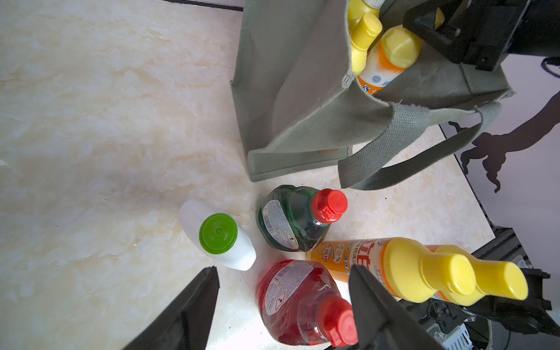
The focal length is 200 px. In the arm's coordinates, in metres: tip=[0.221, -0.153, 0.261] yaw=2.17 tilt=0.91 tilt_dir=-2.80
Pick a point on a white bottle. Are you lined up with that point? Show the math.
White bottle: at (213, 230)
Spot straight below the gripper: (249, 268)
Error right in the image ≈ -0.035 m
Error up in the image ≈ 0.026 m
Image right, in the arm's axes = (cos(yaw), sin(yaw)) = (cos(2.17), sin(2.17)) = (-0.564, 0.826)
Image up, in the arm's axes = (-sin(yaw), cos(yaw)) = (-0.826, -0.564)
Move = error right × image right + error up × image up = -0.035 × (-0.564, 0.826) + 0.026 × (-0.826, -0.564) = (-0.002, -0.044) m
Goal = tip + move = (0.221, -0.153) + (-0.002, -0.044) = (0.219, -0.197) m
Length of the move = √((-0.002)² + (-0.044)²) = 0.044 m
Lined up (within 0.02 m)? 0.044 ≥ 0.02, so no
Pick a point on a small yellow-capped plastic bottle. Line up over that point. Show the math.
Small yellow-capped plastic bottle: at (500, 278)
Spot straight below the gripper: (249, 268)
Error right in the image ≈ 0.206 m
Error up in the image ≈ -0.009 m
Image right, in the arm's axes = (cos(yaw), sin(yaw)) = (cos(2.17), sin(2.17)) = (-0.564, 0.826)
Image up, in the arm's axes = (-sin(yaw), cos(yaw)) = (-0.826, -0.564)
Move = error right × image right + error up × image up = 0.206 × (-0.564, 0.826) + (-0.009) × (-0.826, -0.564) = (-0.109, 0.175) m
Goal = tip + move = (0.221, -0.153) + (-0.109, 0.175) = (0.112, 0.022) m
Length of the move = √((-0.109)² + 0.175²) = 0.206 m
Lined up before moving (within 0.02 m)? 0.206 ≥ 0.02, so no
